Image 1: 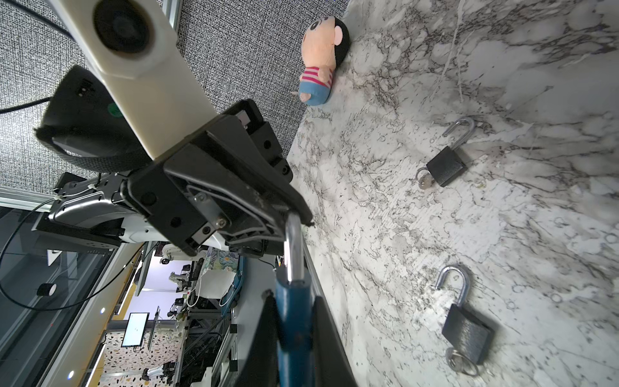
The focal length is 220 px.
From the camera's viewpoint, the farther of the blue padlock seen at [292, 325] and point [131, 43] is point [131, 43].
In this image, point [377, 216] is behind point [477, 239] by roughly 11.2 cm.
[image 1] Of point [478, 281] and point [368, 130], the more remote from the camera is point [368, 130].
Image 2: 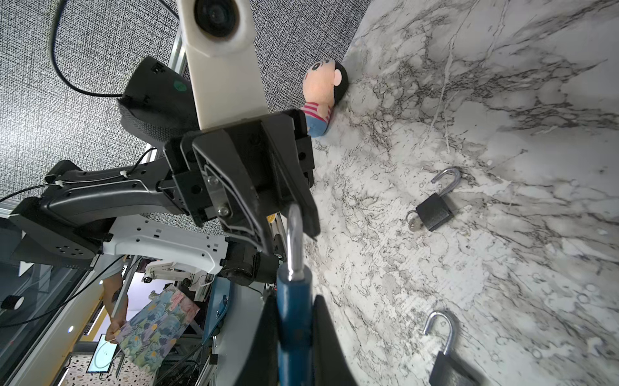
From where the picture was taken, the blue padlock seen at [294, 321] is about 7.6 cm away.
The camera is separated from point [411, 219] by 26.6 cm.
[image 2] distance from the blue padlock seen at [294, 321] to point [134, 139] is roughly 74.3 cm
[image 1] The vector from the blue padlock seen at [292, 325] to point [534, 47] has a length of 28.5 cm.
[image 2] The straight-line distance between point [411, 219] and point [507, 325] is 11.9 cm.
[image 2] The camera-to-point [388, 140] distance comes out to 34.6 cm.
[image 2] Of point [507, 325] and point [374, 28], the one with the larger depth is point [374, 28].
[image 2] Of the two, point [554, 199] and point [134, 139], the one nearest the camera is point [554, 199].
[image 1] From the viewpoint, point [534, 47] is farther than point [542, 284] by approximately 3.4 cm.
